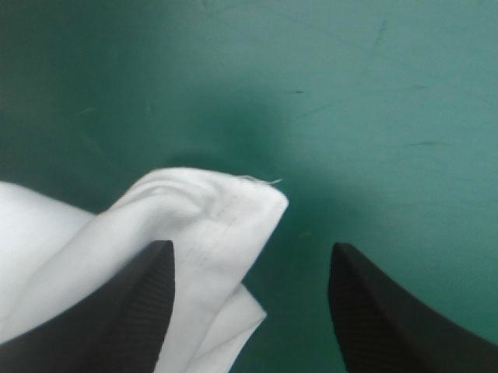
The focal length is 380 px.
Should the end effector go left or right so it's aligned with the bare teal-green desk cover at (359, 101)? right
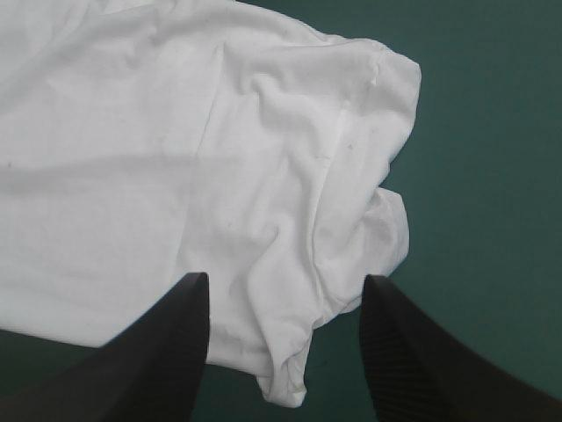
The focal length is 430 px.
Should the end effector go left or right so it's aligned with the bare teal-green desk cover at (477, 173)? right
